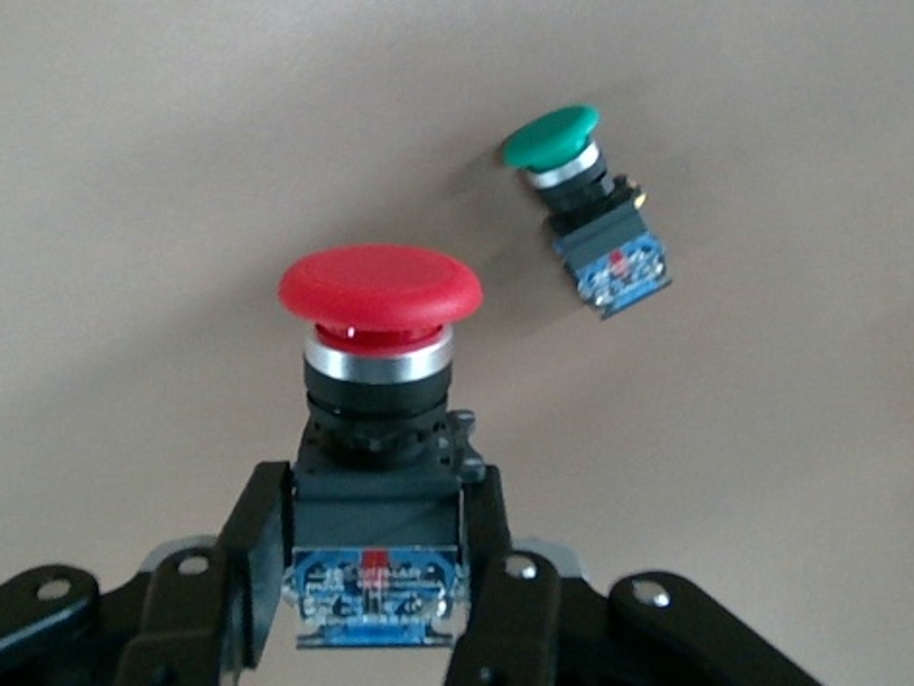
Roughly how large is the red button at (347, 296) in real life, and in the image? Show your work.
Physical span ~ 3.8 cm
Opposite edges: (278, 292), (477, 306)
Span in pixels = sqrt((477 - 278)**2 + (306 - 292)**2) = 199 px
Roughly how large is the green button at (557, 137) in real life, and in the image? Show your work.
Physical span ~ 3.8 cm
Opposite edges: (506, 163), (598, 117)
Span in pixels = sqrt((598 - 506)**2 + (163 - 117)**2) = 103 px
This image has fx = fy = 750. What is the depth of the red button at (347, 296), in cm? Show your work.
Depth = focal length * physical span / span in pixels = 750 * 3.8 / 199 = 14.3 cm
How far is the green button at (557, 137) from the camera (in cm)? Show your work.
Depth = focal length * physical span / span in pixels = 750 * 3.8 / 103 = 27.7 cm
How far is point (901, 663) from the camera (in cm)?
38.9
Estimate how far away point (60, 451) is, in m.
0.339
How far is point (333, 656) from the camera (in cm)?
37.7
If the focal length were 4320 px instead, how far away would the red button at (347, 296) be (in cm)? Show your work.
Depth = focal length * physical span / span in pixels = 4320 * 3.8 / 199 = 82.5 cm
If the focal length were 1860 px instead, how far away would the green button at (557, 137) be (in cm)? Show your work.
Depth = focal length * physical span / span in pixels = 1860 * 3.8 / 103 = 68.6 cm
